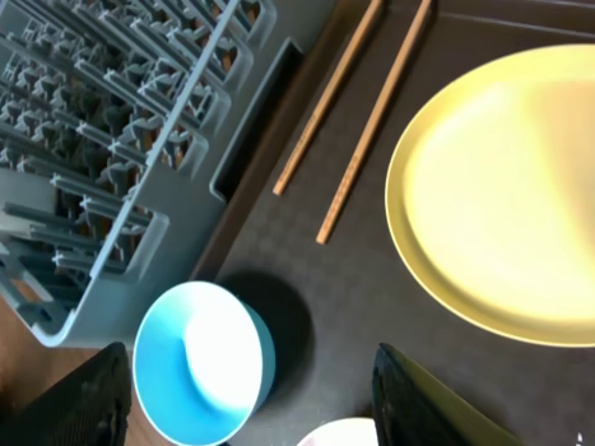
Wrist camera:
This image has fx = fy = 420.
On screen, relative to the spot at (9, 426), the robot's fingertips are higher.
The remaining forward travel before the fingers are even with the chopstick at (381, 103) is 25.9 centimeters.
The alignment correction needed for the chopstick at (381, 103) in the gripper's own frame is 10.3 centimeters to the right and 2.6 centimeters up.
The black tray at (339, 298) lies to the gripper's right.
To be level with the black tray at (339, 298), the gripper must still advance 19.0 centimeters.
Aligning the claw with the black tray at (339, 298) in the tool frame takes 6.9 centimeters to the right and 10.7 centimeters down.
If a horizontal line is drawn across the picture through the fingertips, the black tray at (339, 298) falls above it.
